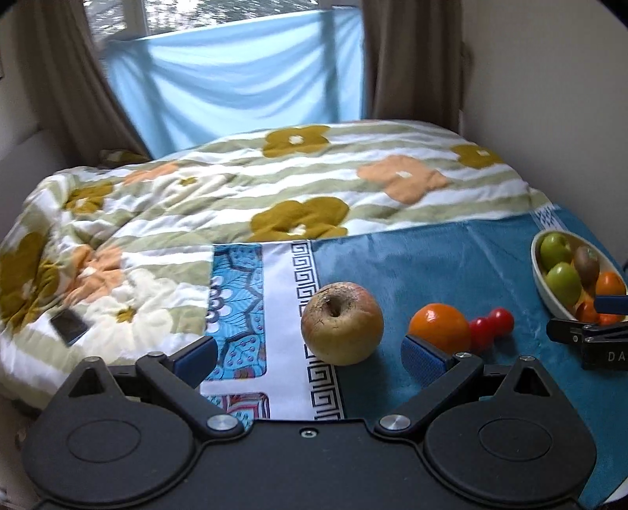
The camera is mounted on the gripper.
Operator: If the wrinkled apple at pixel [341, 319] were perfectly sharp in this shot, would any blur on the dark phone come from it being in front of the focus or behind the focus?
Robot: Behind the focus
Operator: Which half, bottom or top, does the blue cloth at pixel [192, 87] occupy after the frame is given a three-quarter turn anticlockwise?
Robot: Top
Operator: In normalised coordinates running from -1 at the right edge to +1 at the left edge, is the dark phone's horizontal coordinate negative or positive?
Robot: Positive
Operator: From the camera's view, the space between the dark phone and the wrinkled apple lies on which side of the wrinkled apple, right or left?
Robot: Left
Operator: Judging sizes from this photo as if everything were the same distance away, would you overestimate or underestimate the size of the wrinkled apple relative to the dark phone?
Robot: Overestimate
